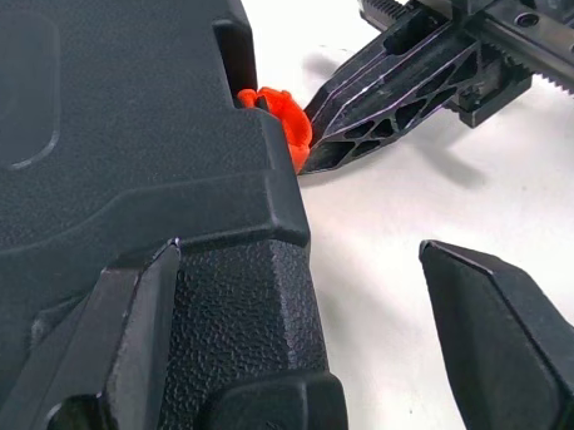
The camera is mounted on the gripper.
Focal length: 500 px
**Question:** Which one's nearer, the surface at column 119, row 134 or the surface at column 402, row 153?
**Answer:** surface at column 119, row 134

**Question:** So is the surface at column 9, row 198 further from the camera than 6 inches, would you say?
**Answer:** nope

**Question:** Identify whichever of the surface at column 119, row 204 and the surface at column 293, row 29 lies farther from the camera.
**Answer:** surface at column 293, row 29

